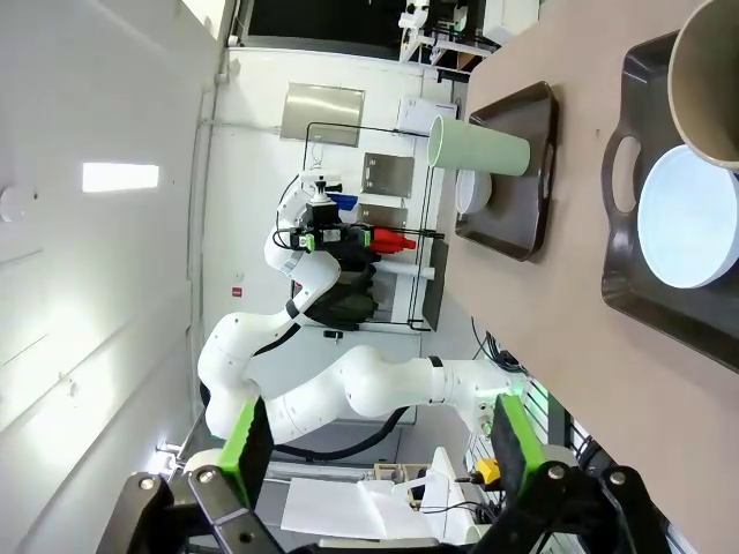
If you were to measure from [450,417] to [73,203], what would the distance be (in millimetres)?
3214

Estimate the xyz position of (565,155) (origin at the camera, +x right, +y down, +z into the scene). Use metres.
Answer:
(0.274, -0.189, 0.540)

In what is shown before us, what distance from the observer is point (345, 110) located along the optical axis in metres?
4.03

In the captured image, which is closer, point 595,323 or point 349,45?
point 595,323

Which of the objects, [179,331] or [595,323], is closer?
[595,323]

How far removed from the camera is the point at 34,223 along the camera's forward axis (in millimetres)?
1640

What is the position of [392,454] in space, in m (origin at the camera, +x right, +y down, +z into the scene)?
(0.230, 2.183, 5.185)

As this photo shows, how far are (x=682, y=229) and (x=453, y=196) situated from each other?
12.473 ft

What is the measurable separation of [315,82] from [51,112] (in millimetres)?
2839

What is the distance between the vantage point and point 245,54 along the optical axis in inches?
149.75

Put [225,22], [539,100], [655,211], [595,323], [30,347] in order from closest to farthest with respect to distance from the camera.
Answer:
1. [655,211]
2. [595,323]
3. [539,100]
4. [30,347]
5. [225,22]

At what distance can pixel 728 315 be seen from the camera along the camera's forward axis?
0.836 ft

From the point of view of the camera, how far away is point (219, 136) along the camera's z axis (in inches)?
158.85

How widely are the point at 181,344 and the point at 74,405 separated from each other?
1.88m

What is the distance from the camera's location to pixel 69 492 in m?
1.89

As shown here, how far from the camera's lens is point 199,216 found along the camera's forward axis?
13.366 feet

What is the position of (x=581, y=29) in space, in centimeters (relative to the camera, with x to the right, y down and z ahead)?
(29.9, -37.3, 47.3)

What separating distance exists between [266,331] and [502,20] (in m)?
2.35

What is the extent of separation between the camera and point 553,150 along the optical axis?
565 mm

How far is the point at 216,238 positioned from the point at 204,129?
1184 mm

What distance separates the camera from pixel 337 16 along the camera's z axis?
12.046 ft

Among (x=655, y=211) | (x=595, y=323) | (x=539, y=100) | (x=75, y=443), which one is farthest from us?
(x=75, y=443)

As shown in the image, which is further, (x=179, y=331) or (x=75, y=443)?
(x=179, y=331)
